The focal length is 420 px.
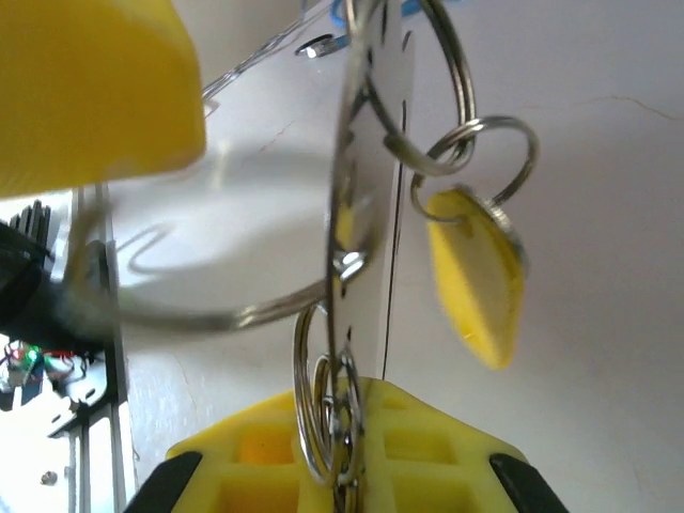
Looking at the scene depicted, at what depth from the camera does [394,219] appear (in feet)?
0.982

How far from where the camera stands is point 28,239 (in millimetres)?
321

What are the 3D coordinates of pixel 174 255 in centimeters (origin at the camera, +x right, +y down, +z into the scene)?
(-15.3, 0.0, 38.9)

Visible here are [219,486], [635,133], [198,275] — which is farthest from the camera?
[198,275]

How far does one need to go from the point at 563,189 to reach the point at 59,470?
15.96 inches

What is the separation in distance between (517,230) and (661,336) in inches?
3.56

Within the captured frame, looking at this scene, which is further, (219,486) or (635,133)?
(635,133)

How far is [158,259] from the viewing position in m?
0.397

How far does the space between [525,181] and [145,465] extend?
313mm

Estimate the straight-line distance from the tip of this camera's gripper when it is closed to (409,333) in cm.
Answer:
16.1

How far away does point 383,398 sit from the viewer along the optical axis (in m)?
0.083

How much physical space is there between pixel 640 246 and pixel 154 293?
14.23 inches

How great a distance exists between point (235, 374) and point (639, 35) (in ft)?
1.202

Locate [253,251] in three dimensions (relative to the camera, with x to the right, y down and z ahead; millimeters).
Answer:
(-71, -4, 345)

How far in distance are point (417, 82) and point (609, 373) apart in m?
0.276

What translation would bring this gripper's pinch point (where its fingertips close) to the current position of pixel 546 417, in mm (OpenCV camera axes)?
(97, 43, 103)

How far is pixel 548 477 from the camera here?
0.185 m

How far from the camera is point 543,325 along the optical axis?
8.64 inches

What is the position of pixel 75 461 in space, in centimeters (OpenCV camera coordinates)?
(-19.8, 15.3, 31.1)

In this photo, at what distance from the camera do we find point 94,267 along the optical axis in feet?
1.403

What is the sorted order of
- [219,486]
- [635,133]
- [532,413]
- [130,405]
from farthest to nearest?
1. [130,405]
2. [635,133]
3. [532,413]
4. [219,486]

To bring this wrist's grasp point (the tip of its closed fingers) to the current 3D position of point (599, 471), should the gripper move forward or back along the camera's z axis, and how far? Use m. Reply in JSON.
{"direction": "forward", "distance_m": 0.085}

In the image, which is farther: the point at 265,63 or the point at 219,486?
the point at 265,63

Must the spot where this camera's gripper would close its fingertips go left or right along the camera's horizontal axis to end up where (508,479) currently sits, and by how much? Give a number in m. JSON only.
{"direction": "right", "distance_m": 0.022}

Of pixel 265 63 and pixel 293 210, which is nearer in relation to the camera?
pixel 293 210

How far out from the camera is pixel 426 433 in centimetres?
7.1

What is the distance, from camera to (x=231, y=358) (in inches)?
11.70
